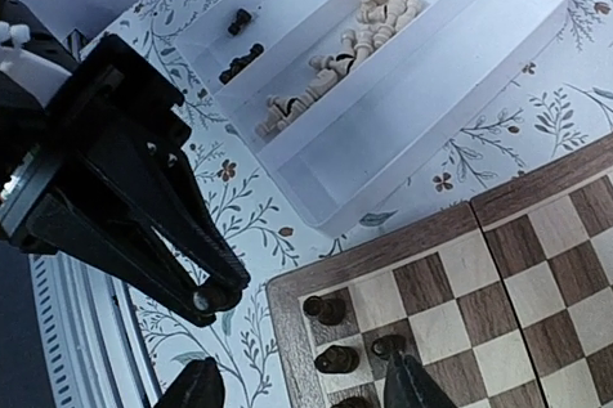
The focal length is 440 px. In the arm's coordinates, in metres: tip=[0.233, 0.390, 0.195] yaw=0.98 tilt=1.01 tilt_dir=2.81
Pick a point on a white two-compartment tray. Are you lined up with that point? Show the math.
White two-compartment tray: at (493, 10)
Spot straight below the gripper: (417, 373)
Offset right in the image: about 0.108 m
Offset up in the image: about 0.264 m
Image right, in the arm's axes = (cos(yaw), sin(yaw)) = (cos(0.98), sin(0.98)) = (0.557, 0.830)
Image up, in the arm's axes = (-sin(yaw), cos(yaw)) = (-0.830, 0.557)
Move = offset right * image right + offset up * image up = 0.108 * (0.557, 0.830) + 0.264 * (-0.830, 0.557) = (-0.159, 0.237) m
New position = tip + move = (0.233, 0.390) + (-0.159, 0.237) = (0.074, 0.627) m
Distance to move = sqrt((-0.159)^2 + 0.237^2) = 0.285 m
Lined up (within 0.02 m)? 0.285 >= 0.02, so no
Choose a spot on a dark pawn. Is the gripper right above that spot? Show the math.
Dark pawn: at (327, 310)
Spot straight below the gripper: (417, 373)
Offset right in the image: about -0.041 m
Offset up in the image: about 0.040 m
Image right, in the arm's axes = (cos(yaw), sin(yaw)) = (cos(0.98), sin(0.98)) = (0.557, 0.830)
Image up, in the arm's axes = (-sin(yaw), cos(yaw)) = (-0.830, 0.557)
Move = offset right * image right + offset up * image up = -0.041 * (0.557, 0.830) + 0.040 * (-0.830, 0.557) = (-0.056, -0.012) m
New position = tip + move = (0.233, 0.390) + (-0.056, -0.012) = (0.177, 0.378) m
Distance to move = sqrt((-0.056)^2 + (-0.012)^2) = 0.057 m
Lined up (within 0.02 m)? 0.057 >= 0.02, so no
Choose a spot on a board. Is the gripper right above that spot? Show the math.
Board: at (545, 297)
Spot straight below the gripper: (417, 373)
Offset right in the image: about 0.082 m
Offset up in the image: about 0.031 m
Image right, in the arm's axes = (cos(yaw), sin(yaw)) = (cos(0.98), sin(0.98)) = (0.557, 0.830)
Image up, in the arm's axes = (-sin(yaw), cos(yaw)) = (-0.830, 0.557)
Move = offset right * image right + offset up * image up = 0.082 * (0.557, 0.830) + 0.031 * (-0.830, 0.557) = (0.020, 0.085) m
New position = tip + move = (0.233, 0.390) + (0.020, 0.085) = (0.253, 0.475) m
Distance to move = sqrt(0.020^2 + 0.085^2) = 0.087 m
Lined up (within 0.02 m)? 0.087 >= 0.02, so no
